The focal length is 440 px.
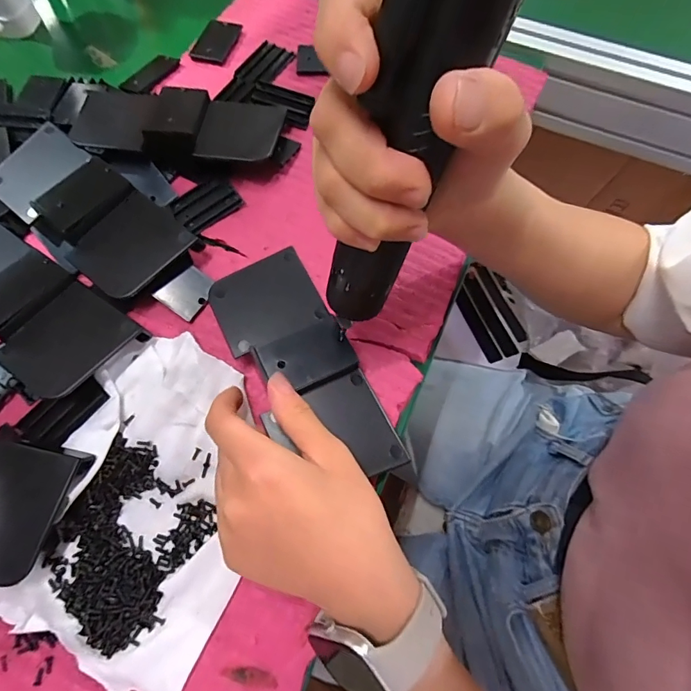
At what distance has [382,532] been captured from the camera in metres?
0.228

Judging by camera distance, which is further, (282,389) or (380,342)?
(380,342)

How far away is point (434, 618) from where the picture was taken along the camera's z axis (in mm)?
225

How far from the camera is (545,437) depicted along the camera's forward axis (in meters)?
0.443

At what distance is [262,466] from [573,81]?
1.572 feet

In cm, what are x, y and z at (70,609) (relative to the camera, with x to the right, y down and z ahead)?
(-15.5, 14.8, 24.3)

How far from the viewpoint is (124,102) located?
349mm

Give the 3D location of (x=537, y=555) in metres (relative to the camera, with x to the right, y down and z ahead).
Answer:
(0.157, 0.173, 0.388)

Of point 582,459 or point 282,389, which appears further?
point 582,459

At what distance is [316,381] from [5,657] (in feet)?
0.752

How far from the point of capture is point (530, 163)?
2.739 ft

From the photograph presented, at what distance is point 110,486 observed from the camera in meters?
0.262

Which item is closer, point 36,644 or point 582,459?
point 36,644

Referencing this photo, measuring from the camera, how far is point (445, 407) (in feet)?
1.747

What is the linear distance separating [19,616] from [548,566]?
0.370 m

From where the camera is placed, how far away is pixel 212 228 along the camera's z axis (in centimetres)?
33.9

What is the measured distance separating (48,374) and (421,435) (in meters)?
0.412

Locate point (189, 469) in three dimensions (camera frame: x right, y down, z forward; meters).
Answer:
(-0.098, 0.077, 0.273)

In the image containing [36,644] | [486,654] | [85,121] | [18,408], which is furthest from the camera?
[486,654]

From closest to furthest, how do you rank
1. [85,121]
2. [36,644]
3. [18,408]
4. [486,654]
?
[36,644]
[18,408]
[85,121]
[486,654]

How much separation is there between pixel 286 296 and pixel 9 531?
218 millimetres

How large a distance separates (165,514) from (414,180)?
236 mm

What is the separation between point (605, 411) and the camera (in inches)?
17.65
